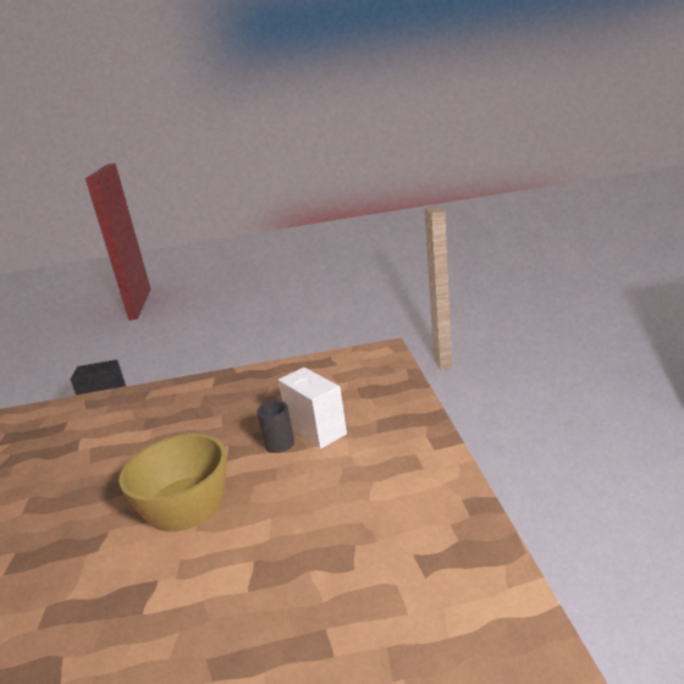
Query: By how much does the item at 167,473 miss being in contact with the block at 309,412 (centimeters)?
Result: 11.2
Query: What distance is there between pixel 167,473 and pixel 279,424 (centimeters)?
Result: 14.2
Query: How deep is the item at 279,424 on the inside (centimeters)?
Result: 5.1
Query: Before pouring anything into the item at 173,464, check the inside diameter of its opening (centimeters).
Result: 10.6
